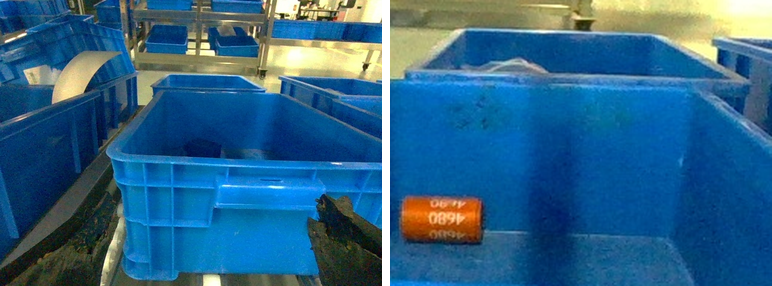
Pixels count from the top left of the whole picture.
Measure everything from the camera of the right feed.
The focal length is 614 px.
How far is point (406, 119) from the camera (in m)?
0.60
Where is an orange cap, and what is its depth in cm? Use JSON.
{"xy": [442, 218], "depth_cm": 59.7}
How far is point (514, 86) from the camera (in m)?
0.59
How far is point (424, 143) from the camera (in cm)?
60.9
